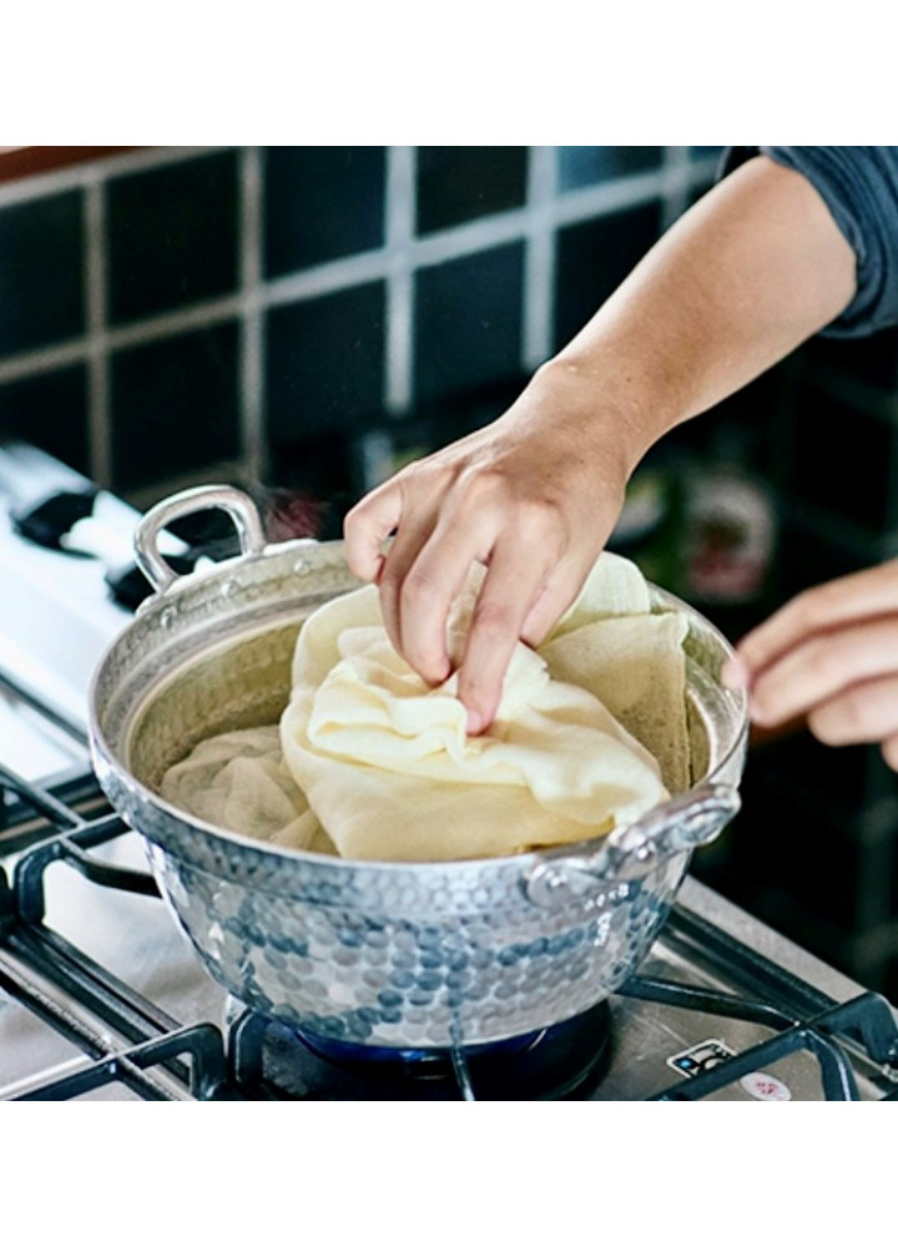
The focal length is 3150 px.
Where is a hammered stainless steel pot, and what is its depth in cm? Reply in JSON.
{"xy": [374, 910], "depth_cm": 114.7}
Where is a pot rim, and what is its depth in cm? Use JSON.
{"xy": [337, 862], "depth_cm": 113.9}
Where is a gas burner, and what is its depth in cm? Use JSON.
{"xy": [430, 1068], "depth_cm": 127.5}
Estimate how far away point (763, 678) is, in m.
1.251
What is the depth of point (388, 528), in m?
1.311
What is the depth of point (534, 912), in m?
1.162
